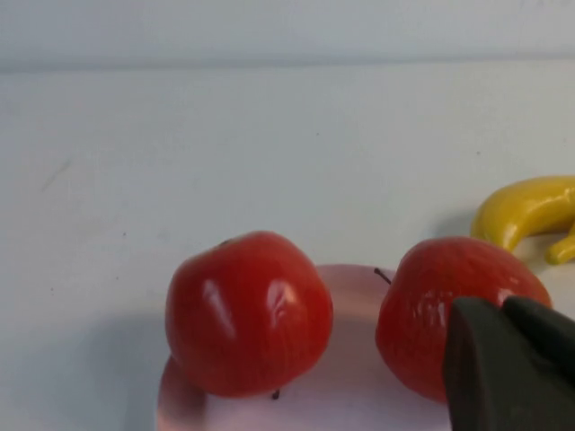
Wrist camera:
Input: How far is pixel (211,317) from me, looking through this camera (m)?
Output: 0.223
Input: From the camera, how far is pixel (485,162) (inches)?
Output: 18.4
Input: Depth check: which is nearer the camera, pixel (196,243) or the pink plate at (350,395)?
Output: pink plate at (350,395)
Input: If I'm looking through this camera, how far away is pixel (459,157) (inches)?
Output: 18.8
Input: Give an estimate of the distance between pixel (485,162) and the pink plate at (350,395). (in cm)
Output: 27.4
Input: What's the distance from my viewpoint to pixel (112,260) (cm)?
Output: 37.1
